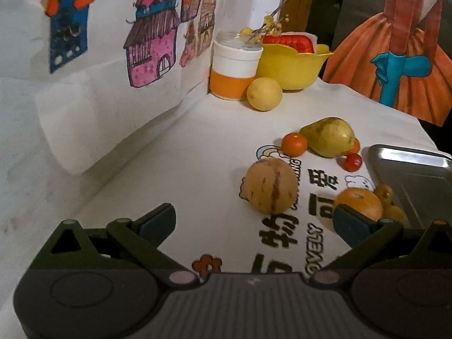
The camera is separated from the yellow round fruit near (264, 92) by thirty-eight centimetres.
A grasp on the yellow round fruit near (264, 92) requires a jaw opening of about six centimetres.
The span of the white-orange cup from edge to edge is eight centimetres.
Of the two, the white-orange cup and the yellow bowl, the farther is the yellow bowl.
